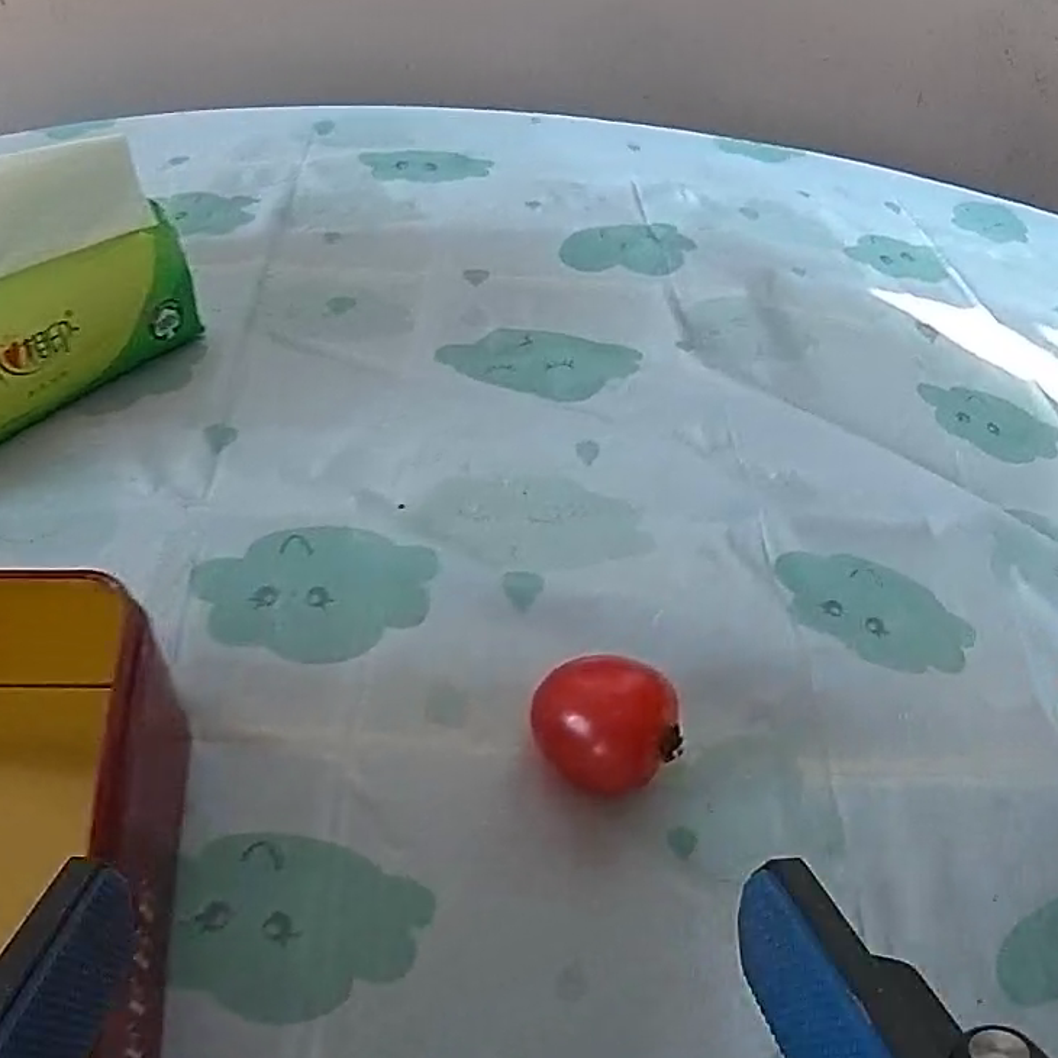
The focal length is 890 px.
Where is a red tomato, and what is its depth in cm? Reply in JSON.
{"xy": [605, 719], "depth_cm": 19.3}
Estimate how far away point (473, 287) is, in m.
0.339
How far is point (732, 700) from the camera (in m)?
0.224
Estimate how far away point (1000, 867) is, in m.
0.193
